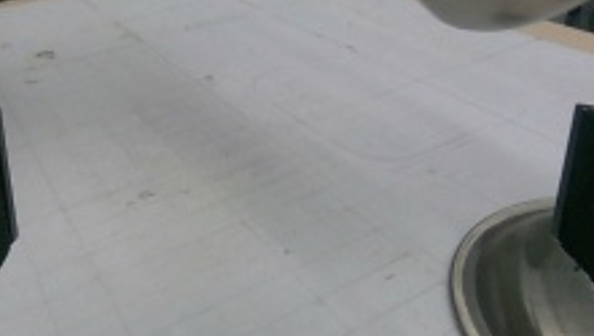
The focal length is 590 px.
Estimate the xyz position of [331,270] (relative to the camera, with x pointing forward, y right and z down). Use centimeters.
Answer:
(25.2, 1.3, 4.2)

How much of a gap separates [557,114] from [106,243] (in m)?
0.271

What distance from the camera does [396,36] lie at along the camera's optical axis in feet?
1.597

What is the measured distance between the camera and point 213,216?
0.282 meters

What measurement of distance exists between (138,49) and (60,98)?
0.097 metres

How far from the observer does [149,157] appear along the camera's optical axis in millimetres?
328

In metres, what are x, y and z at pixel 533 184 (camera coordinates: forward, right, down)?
(0.305, 0.114, 0.007)

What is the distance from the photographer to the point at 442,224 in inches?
10.99

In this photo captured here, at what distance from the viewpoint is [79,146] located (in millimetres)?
338

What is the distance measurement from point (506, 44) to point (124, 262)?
34.5 centimetres

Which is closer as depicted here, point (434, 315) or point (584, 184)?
point (584, 184)

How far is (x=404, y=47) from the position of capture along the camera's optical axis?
46.7 cm

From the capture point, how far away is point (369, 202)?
0.292 meters

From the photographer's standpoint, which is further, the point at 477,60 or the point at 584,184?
the point at 477,60

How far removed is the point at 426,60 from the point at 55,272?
12.01 inches

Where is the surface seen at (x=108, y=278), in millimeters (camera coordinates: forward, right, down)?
(246, -80, 47)

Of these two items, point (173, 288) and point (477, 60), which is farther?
point (477, 60)

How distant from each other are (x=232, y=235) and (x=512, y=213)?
0.126 meters

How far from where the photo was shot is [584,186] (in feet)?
0.292

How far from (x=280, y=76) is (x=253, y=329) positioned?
9.18 inches

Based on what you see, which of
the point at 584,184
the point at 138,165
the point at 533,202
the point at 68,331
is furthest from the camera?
the point at 138,165

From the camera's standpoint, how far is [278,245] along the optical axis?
0.264m

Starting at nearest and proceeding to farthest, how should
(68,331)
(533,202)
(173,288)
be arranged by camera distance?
1. (68,331)
2. (173,288)
3. (533,202)
